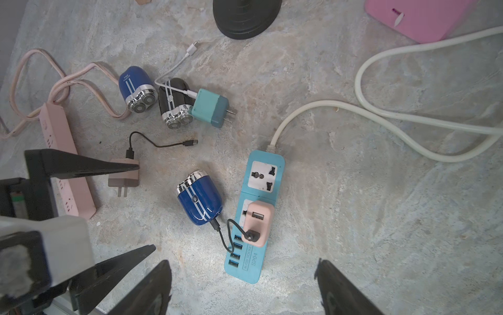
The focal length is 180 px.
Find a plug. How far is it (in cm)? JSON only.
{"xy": [261, 210], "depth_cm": 18.6}
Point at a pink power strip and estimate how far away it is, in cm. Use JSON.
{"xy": [74, 188], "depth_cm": 30.9}
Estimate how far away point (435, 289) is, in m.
0.205
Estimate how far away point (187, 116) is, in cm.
28.0
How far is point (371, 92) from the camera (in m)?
0.242
